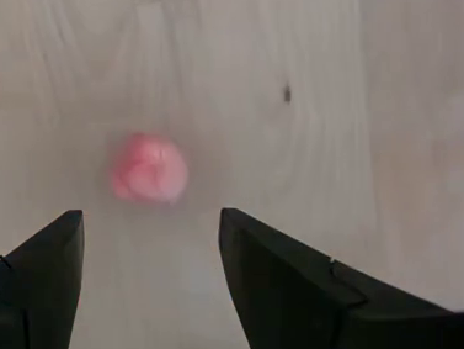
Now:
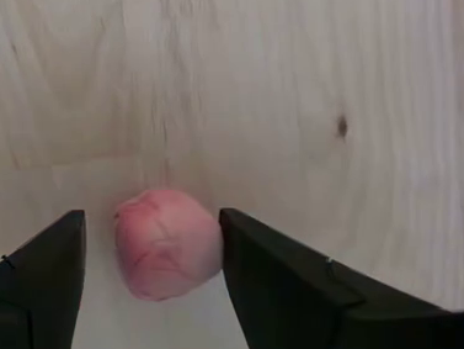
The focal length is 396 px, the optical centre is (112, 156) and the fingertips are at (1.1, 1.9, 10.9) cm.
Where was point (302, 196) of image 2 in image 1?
[259, 144]
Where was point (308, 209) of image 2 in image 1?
[263, 154]
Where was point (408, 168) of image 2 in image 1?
[333, 125]
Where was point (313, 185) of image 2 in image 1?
[267, 136]
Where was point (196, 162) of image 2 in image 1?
[186, 120]
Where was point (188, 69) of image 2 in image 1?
[181, 55]
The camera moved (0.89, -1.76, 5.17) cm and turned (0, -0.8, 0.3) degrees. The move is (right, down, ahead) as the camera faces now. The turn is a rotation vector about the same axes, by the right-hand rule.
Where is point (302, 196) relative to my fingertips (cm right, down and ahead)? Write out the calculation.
In image 1: (259, 144)
Lens distortion: small
Corrected for the turn = (259, 144) rotated by (0, 0.8, -0.3) degrees = (265, 143)
Disparity in y = 143 - 196 = -53 px
Pixels from centre = 143 - 156 = -13 px
Depth = (focal length * move down - pixels from centre * move ahead) / disparity = (396 * (-1.76) - (-13) * 5.17) / (-53) = (-696.96 - (-67.21)) / (-53) = -629.75 / (-53) = 11.9 cm
Right of the camera = (x - centre x) * depth / focal length = (302 - 112) * 11.9 / 396 = 5.7 cm
Down from the camera = (y - centre y) * depth / focal length = (196 - 156) * 11.9 / 396 = 1.2 cm
From the fingertips = (right, down, depth) - fingertips = (5.7, 1.2, 11.9) - (1.1, 1.9, 10.9) = (4.6, -0.7, 1.0) cm
Is that point where the fingertips would close? maybe
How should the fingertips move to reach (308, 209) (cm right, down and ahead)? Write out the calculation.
In image 1: (263, 154)
Lens distortion: small
Corrected for the turn = (263, 154) rotated by (0, 0.8, -0.3) degrees = (269, 153)
Disparity in y = 153 - 209 = -56 px
Pixels from centre = 153 - 156 = -3 px
Depth = (focal length * move down - pixels from centre * move ahead) / disparity = (396 * (-1.76) - (-3) * 5.17) / (-56) = (-696.96 - (-15.51)) / (-56) = -681.45 / (-56) = 12.2 cm
Right of the camera = (x - centre x) * depth / focal length = (308 - 112) * 12.2 / 396 = 6.0 cm
Down from the camera = (y - centre y) * depth / focal length = (209 - 156) * 12.2 / 396 = 1.6 cm
From the fingertips = (right, down, depth) - fingertips = (6.0, 1.6, 12.2) - (1.1, 1.9, 10.9) = (4.9, -0.3, 1.3) cm
Is that point where the fingertips would close? no
